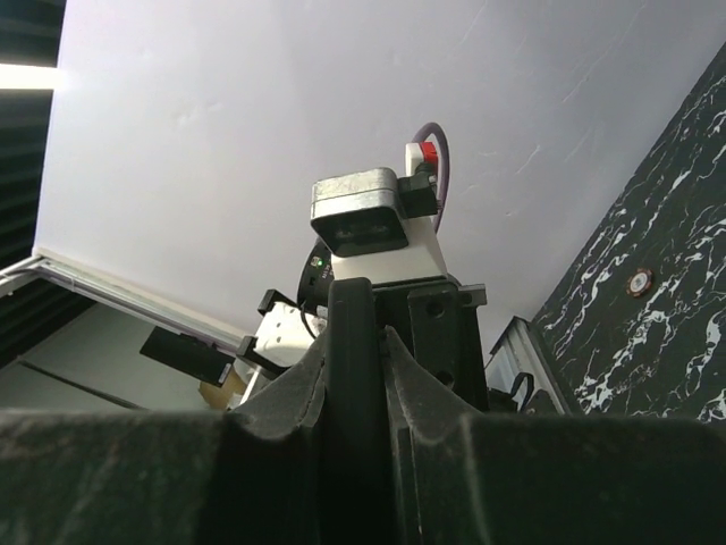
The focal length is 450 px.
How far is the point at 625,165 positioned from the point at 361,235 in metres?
0.67

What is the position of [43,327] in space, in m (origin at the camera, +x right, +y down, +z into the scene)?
(-2.302, 0.363, 3.163)

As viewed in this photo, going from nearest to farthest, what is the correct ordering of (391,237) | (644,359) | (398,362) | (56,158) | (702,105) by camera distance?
1. (398,362)
2. (391,237)
3. (644,359)
4. (702,105)
5. (56,158)

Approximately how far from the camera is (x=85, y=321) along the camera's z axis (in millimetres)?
3436

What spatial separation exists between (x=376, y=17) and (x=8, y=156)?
2459 millimetres

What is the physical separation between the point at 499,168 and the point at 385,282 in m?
0.59

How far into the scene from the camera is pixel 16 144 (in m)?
2.30

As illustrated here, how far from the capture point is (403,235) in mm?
224

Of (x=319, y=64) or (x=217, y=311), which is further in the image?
(x=217, y=311)

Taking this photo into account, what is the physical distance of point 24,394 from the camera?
281.9 centimetres

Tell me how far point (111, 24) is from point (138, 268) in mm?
435

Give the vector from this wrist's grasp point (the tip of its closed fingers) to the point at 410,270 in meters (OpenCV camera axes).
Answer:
(0.026, -0.023, 0.087)

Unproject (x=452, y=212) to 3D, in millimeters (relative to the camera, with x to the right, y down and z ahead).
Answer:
(157, -114, 790)

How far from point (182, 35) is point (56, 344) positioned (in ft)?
10.69

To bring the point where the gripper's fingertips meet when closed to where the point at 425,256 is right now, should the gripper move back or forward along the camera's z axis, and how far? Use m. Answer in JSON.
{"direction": "forward", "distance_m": 0.084}

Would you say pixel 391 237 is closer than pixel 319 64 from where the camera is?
Yes

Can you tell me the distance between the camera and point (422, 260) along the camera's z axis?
0.23m

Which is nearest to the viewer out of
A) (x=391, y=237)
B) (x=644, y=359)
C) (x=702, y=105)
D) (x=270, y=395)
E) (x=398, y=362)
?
(x=270, y=395)

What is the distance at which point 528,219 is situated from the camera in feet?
2.56

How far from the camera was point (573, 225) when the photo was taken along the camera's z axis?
2.535 ft

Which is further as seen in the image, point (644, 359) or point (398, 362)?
point (644, 359)

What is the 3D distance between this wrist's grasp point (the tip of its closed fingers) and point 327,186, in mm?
91

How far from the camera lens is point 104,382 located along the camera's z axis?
10.025 ft

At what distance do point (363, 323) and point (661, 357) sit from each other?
0.51 metres

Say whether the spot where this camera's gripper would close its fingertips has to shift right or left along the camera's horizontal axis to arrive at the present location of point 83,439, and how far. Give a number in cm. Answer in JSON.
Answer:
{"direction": "left", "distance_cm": 1.9}

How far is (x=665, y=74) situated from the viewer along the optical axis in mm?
674

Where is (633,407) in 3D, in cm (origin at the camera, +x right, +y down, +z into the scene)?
(30.5, 14.7, 49.7)
